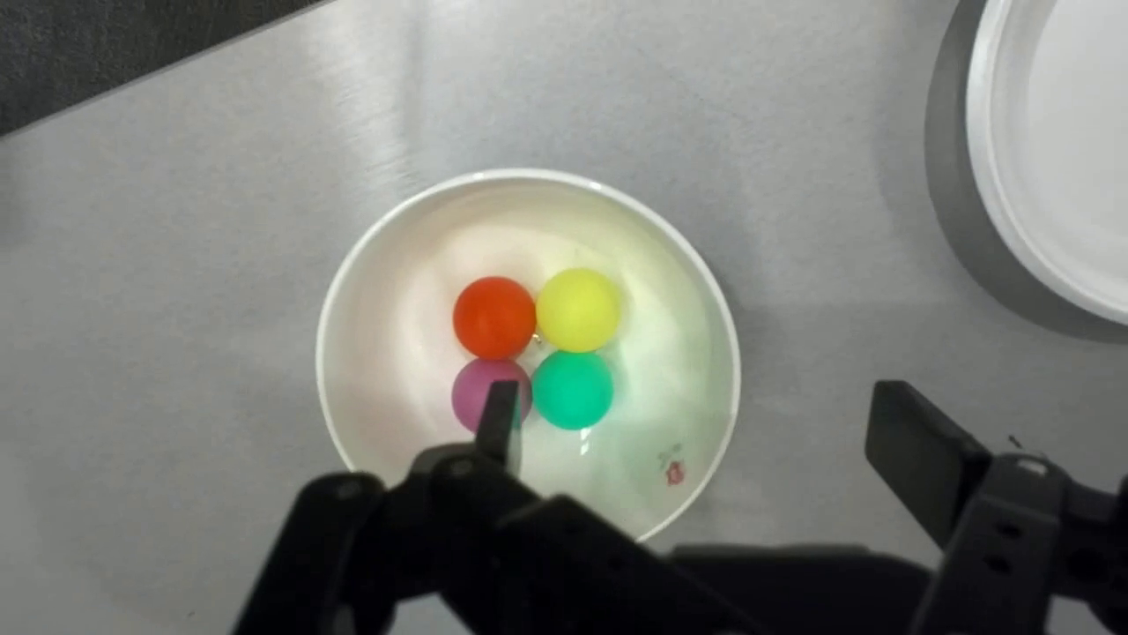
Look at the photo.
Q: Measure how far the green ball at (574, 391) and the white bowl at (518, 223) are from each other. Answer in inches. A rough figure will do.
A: About 3 in.
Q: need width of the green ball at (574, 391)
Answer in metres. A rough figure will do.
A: About 0.04 m.
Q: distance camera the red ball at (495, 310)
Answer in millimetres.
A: About 299 mm.
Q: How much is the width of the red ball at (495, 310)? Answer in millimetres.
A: About 38 mm.
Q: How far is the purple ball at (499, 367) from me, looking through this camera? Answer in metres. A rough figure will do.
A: About 0.31 m.
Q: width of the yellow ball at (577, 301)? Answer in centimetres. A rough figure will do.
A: About 4 cm.
